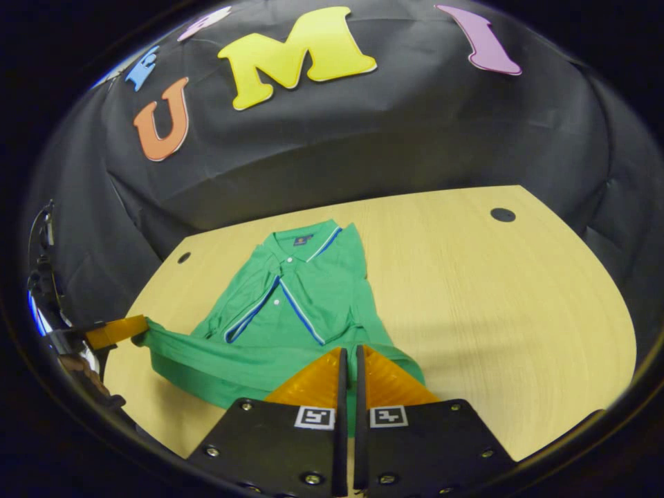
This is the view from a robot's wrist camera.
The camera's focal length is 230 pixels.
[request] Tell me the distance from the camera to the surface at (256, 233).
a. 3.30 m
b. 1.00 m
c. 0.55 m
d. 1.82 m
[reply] c
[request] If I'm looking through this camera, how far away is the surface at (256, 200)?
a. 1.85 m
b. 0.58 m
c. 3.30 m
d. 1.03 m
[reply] b
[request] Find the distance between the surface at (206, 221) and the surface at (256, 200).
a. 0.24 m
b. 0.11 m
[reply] a
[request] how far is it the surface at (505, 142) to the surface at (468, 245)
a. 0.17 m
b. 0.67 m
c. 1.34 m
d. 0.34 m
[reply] d
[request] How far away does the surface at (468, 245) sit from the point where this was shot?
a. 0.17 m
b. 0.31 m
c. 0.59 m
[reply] b
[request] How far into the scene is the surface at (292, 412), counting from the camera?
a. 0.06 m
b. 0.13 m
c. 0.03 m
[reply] a
